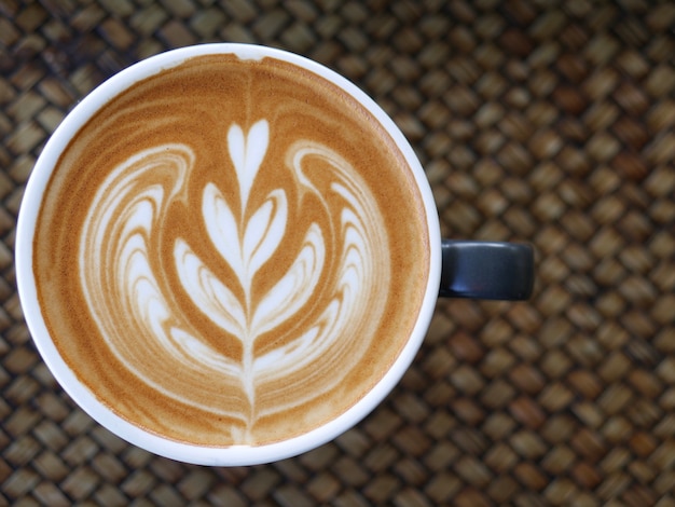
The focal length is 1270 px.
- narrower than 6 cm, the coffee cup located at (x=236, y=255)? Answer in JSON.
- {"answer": false}
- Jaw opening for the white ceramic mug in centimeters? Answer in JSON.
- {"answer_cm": 9.6}
